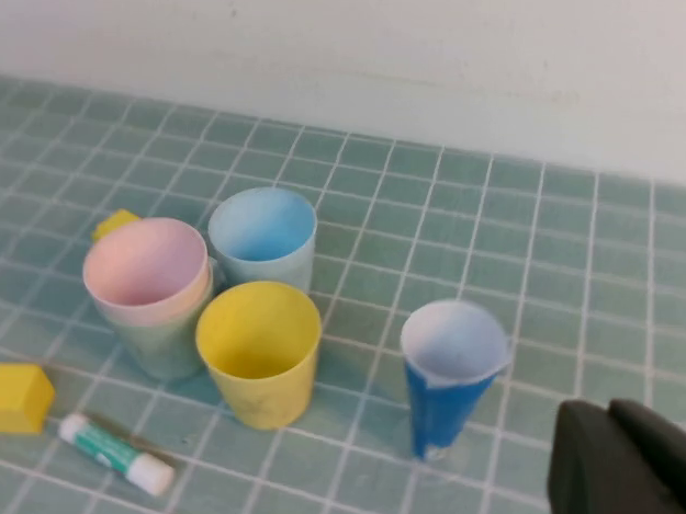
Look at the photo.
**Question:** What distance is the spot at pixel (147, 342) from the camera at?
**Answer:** Approximately 41.7 centimetres.

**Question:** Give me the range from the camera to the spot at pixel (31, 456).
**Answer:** It's about 42.8 centimetres away.

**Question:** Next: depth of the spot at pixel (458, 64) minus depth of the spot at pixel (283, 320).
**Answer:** Around 11.7 centimetres, I think.

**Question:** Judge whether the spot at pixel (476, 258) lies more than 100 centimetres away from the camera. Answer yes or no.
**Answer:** No.

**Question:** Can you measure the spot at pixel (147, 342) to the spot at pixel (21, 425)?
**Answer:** Around 10.7 centimetres.

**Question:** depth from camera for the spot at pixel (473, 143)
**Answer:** About 60.9 centimetres from the camera.

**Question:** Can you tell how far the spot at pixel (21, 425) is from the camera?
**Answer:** The camera is 43.5 centimetres from the spot at pixel (21, 425).

